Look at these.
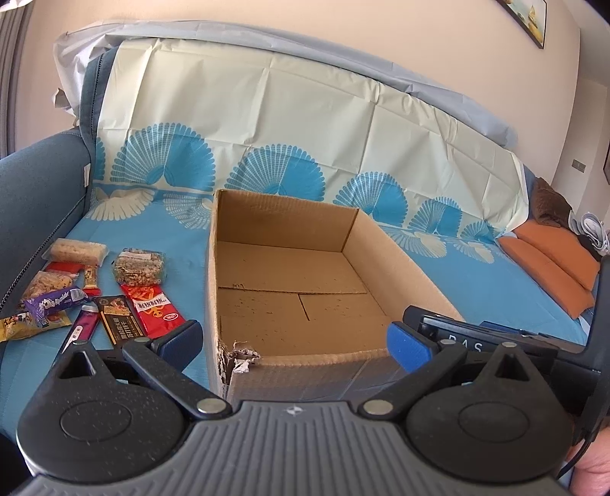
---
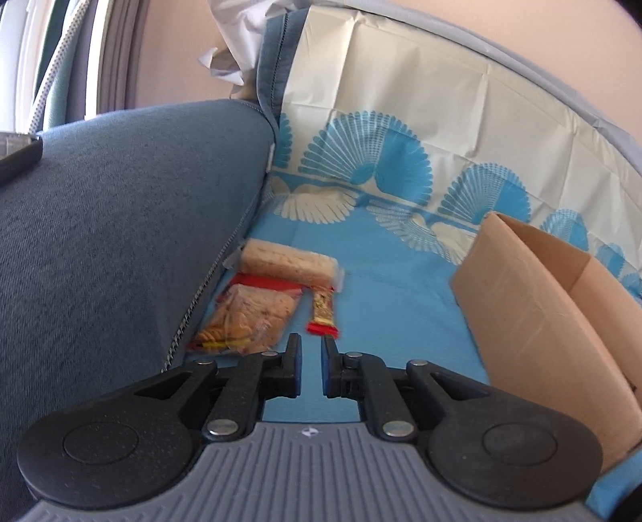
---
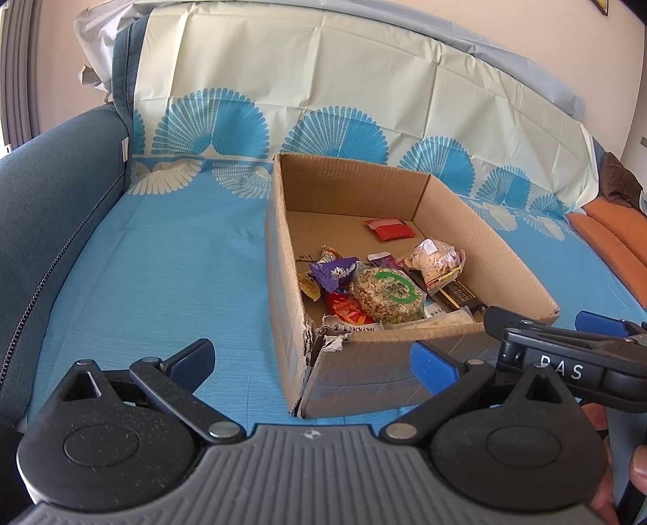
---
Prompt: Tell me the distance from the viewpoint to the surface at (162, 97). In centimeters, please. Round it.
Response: 50

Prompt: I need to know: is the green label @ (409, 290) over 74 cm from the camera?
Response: No

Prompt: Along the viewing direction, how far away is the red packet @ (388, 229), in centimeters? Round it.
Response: 49

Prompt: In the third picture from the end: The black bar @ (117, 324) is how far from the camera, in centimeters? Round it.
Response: 30

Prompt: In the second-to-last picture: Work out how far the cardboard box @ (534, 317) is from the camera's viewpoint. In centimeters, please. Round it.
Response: 23

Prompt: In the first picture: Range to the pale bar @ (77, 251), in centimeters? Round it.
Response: 37

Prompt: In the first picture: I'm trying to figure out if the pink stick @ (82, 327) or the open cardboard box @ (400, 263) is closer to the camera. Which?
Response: pink stick

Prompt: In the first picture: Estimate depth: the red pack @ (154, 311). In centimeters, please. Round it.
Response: 35

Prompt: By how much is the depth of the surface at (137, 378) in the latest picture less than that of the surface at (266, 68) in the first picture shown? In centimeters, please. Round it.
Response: 52

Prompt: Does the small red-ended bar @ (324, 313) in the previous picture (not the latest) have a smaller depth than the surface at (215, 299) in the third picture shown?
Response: Yes

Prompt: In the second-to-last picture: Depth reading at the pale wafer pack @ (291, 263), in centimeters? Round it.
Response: 33

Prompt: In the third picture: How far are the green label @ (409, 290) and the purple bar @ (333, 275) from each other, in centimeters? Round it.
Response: 10

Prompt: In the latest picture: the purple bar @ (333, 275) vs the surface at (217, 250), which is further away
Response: surface at (217, 250)

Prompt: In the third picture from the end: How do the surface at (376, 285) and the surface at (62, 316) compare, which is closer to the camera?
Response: surface at (62, 316)

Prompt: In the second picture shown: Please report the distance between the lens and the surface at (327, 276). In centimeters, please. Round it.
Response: 33

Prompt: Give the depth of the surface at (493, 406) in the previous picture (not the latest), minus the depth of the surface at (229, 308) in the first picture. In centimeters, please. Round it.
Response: -32

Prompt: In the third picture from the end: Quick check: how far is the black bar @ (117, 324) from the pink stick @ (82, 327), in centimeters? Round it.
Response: 5

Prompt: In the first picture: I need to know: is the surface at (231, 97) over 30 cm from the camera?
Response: Yes

